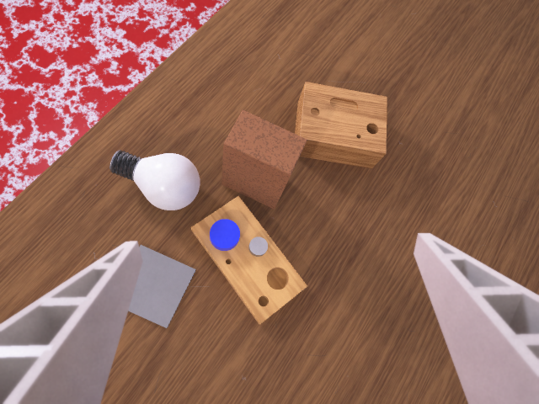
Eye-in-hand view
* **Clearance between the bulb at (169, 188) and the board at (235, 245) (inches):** 0.8
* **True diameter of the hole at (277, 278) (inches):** 0.9
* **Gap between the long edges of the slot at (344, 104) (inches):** 0.5
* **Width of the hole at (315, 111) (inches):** 0.4
